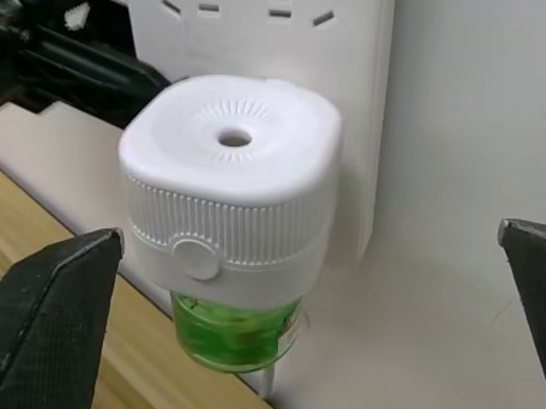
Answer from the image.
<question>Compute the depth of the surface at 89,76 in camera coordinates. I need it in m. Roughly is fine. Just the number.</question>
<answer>0.18</answer>
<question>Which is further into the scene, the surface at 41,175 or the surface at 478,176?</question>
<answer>surface at 41,175</answer>
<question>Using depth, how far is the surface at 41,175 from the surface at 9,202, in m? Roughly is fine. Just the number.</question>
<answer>0.06</answer>
